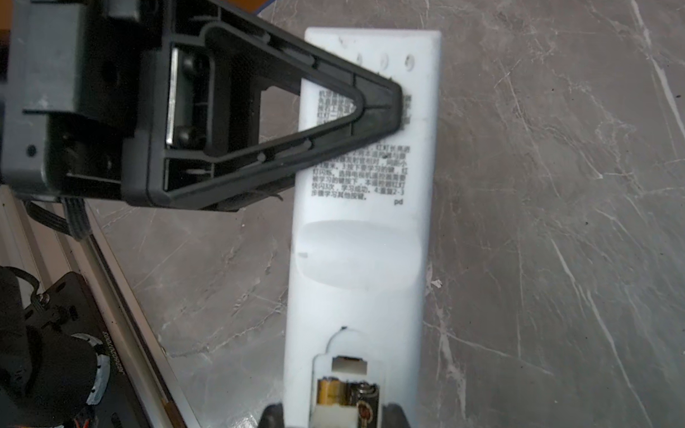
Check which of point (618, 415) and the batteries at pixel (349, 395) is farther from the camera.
Point (618, 415).
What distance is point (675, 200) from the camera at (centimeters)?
Around 27.6cm.
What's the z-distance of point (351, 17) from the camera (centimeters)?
Around 45.2cm.
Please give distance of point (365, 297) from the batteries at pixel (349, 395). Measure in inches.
Around 1.2in.
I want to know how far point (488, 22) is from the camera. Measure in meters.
Around 0.397m.
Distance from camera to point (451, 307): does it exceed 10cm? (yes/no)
Yes.
